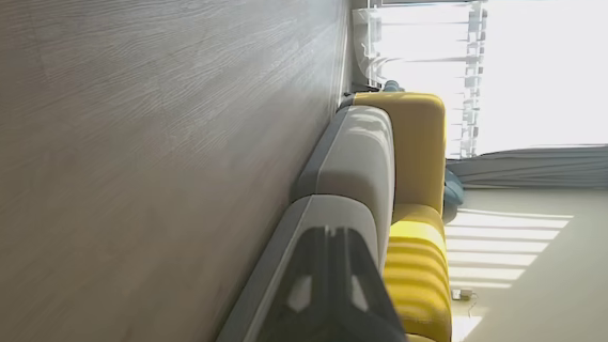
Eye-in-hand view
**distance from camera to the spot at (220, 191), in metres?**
approximately 1.330 metres

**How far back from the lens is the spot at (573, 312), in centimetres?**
approximately 263.0 centimetres

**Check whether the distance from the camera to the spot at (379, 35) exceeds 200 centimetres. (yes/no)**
yes

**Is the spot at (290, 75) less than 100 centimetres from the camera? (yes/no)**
no

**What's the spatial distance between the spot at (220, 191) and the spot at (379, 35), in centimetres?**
approximately 278.7 centimetres

